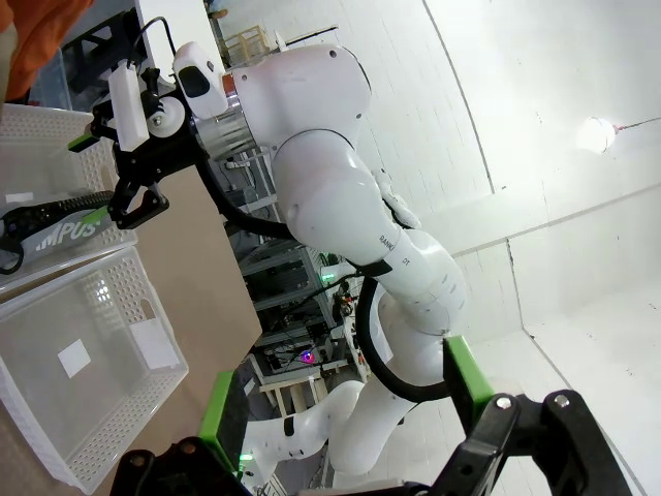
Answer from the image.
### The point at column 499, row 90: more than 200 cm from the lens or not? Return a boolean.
True

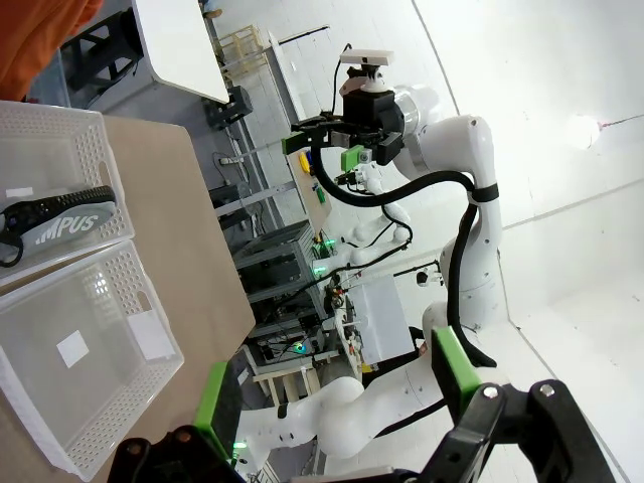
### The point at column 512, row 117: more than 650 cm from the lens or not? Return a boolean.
False

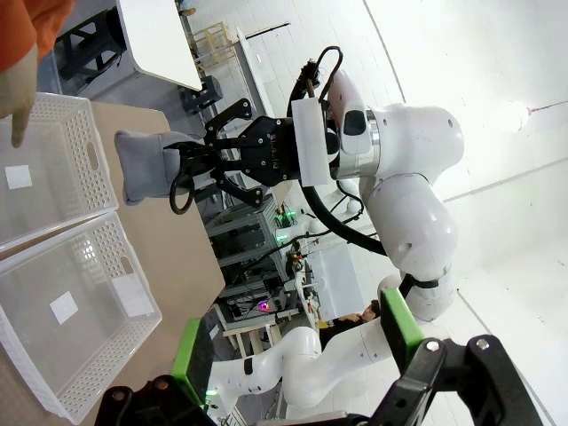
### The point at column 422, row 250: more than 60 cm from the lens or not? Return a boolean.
False

